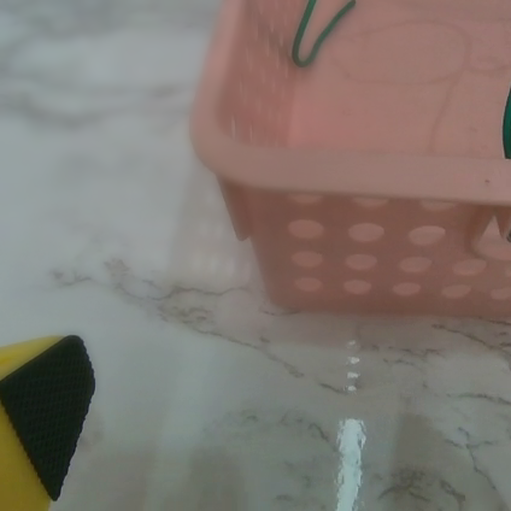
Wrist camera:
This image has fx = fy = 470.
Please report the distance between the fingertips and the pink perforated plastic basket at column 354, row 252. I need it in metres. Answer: That's about 0.032m.
